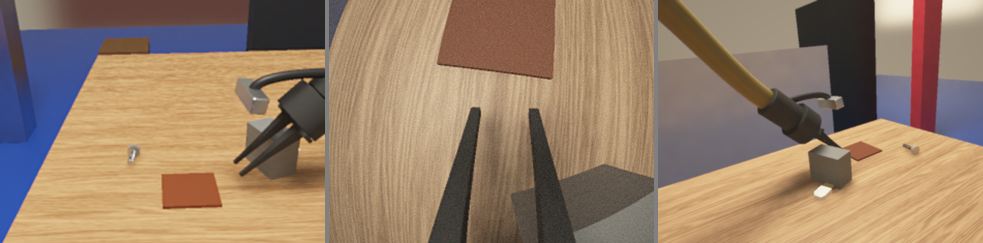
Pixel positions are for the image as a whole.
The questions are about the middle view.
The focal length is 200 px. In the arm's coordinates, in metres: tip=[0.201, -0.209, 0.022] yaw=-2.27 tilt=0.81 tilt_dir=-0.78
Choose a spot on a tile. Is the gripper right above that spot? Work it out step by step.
Tile: pixel (500, 27)
Spot straight below the gripper: (500, 114)
Error right in the image ≈ -0.003 m
Error up in the image ≈ 0.064 m
Image right, in the arm's axes = (cos(yaw), sin(yaw)) = (cos(-2.27), sin(-2.27)) = (-0.644, -0.765)
Image up, in the arm's axes = (-sin(yaw), cos(yaw)) = (0.765, -0.644)
Move = error right × image right + error up × image up = -0.003 × (-0.644, -0.765) + 0.064 × (0.765, -0.644) = (0.051, -0.039) m
Goal = tip + move = (0.201, -0.209) + (0.051, -0.039) = (0.252, -0.248) m
Length of the move = √(0.051² + (-0.039)²) = 0.064 m
Lined up (within 0.02 m)? 0.064 ≥ 0.02, so no
